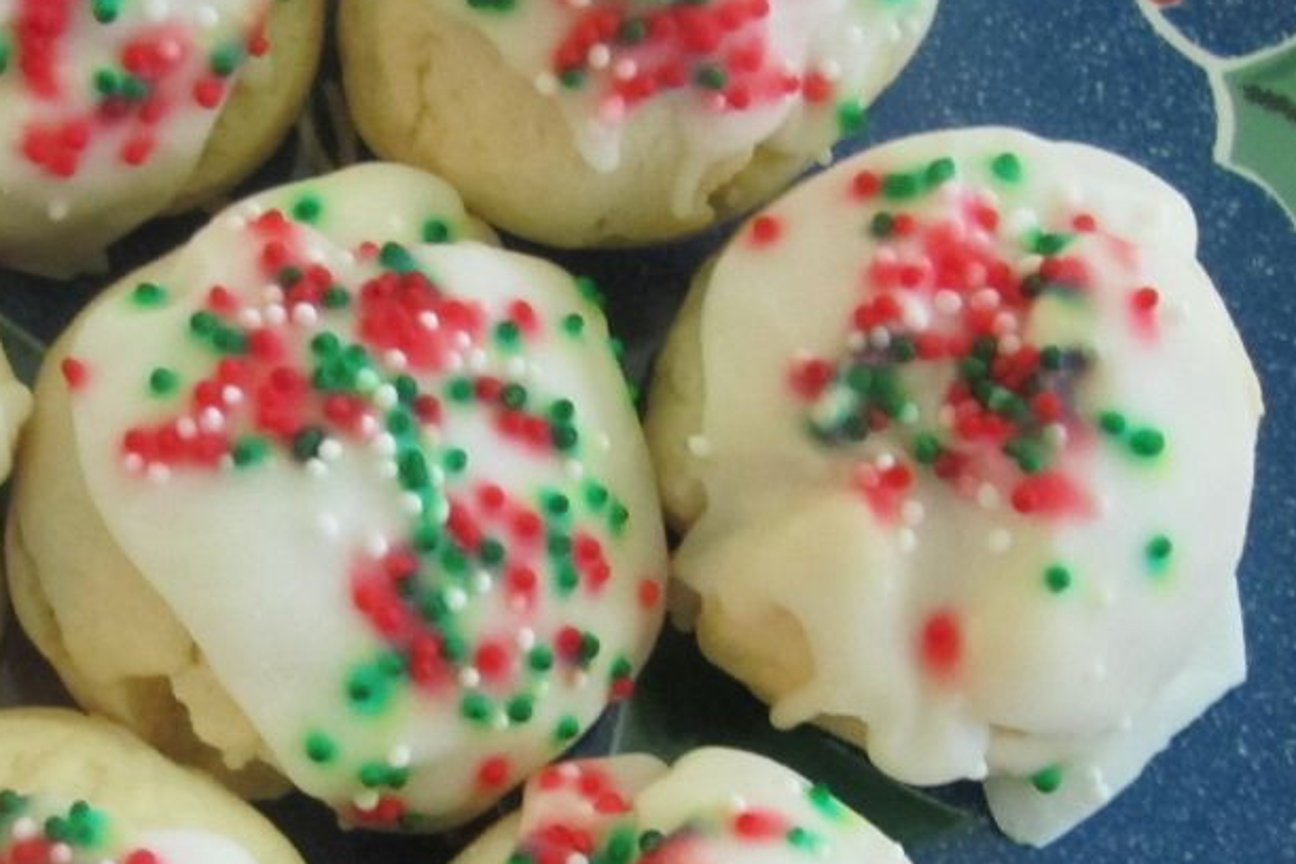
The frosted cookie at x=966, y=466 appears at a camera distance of 26.5 centimetres.
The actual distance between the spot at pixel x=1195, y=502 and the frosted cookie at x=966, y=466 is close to 1.8 centimetres.
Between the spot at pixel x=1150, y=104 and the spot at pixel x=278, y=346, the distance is 8.0 centimetres.
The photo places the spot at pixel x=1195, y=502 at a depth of 26.6 centimetres.
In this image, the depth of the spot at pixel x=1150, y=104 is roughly 29.1 centimetres.
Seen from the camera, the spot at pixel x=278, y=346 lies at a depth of 26.1 centimetres.
